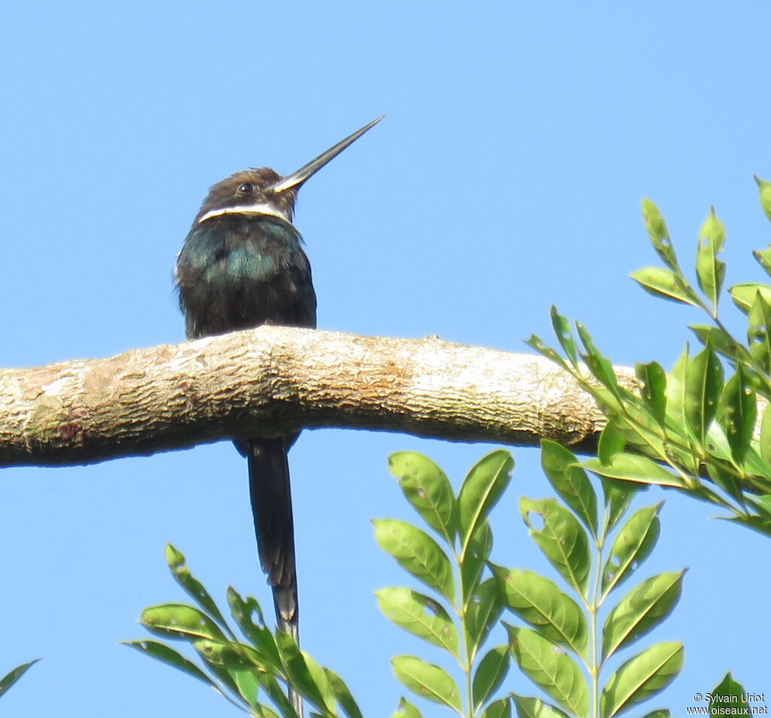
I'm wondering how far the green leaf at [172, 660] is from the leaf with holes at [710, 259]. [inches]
10.5
